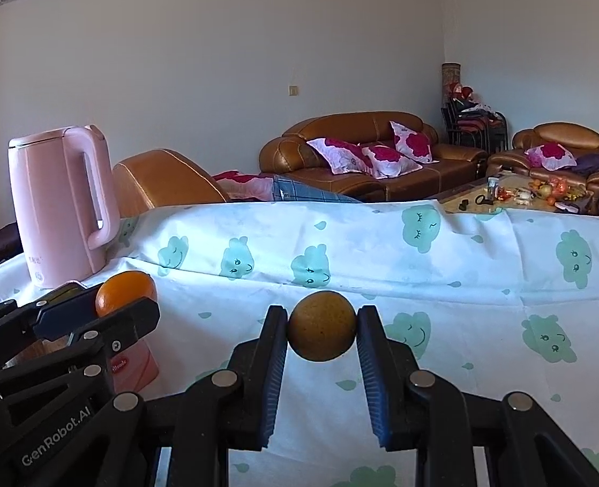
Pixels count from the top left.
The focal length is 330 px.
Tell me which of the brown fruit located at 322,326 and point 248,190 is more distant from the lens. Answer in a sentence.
My answer is point 248,190.
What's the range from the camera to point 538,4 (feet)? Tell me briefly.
Maybe 7.6 ft.
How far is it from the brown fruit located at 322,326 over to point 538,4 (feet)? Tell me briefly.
Around 15.0 ft, point to point.
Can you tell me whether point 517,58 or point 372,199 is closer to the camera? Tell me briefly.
Should be point 372,199.
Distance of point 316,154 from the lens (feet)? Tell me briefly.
About 7.7 ft from the camera.
